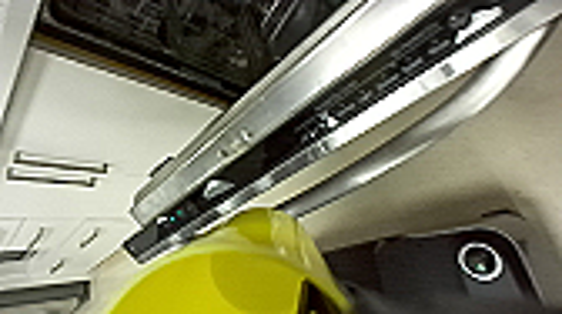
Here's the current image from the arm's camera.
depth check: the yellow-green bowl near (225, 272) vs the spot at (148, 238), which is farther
The spot at (148, 238).

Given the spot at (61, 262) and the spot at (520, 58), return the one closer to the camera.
The spot at (520, 58).

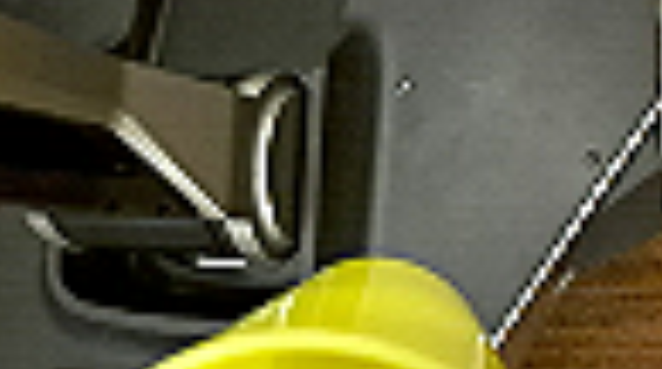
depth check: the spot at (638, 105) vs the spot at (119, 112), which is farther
The spot at (638, 105).

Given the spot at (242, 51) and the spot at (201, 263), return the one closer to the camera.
The spot at (201, 263).

